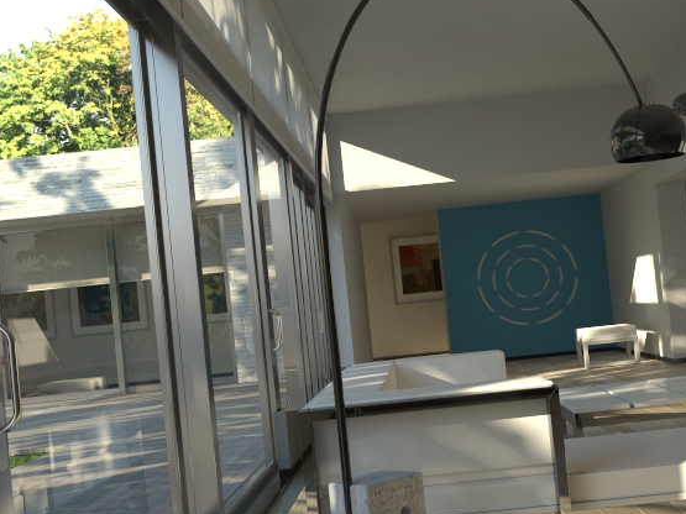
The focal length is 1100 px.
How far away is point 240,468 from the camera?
4.92 metres

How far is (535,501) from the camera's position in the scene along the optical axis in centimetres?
327

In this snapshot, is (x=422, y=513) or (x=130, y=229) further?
(x=130, y=229)

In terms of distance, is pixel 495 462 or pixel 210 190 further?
pixel 210 190

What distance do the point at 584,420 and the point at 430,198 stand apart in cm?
811

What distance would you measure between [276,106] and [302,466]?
4.26 metres

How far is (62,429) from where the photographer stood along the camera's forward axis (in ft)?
9.47

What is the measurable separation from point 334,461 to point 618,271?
11.5m

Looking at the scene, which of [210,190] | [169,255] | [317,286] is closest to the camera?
[169,255]

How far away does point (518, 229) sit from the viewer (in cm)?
1515

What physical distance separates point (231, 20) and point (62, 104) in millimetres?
2558

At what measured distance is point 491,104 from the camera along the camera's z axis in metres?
11.8

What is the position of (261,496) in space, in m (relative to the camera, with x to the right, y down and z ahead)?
(-0.38, 1.12, 5.16)

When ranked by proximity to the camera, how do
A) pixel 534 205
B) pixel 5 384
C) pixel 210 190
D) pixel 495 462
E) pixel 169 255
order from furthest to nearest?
pixel 534 205 > pixel 210 190 > pixel 169 255 > pixel 495 462 > pixel 5 384

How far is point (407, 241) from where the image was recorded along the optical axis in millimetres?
19074

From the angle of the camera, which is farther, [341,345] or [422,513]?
[341,345]

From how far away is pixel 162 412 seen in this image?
3.98 m

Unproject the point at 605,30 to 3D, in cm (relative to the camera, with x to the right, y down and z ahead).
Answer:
(220, -191, 911)

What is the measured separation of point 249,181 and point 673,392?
2.58 metres

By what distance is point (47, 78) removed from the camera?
3.07 metres

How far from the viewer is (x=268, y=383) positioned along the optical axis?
5.98 meters

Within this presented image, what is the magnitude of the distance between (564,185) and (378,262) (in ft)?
19.8

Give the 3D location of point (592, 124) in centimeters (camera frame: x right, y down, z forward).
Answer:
(270, -144, 1172)
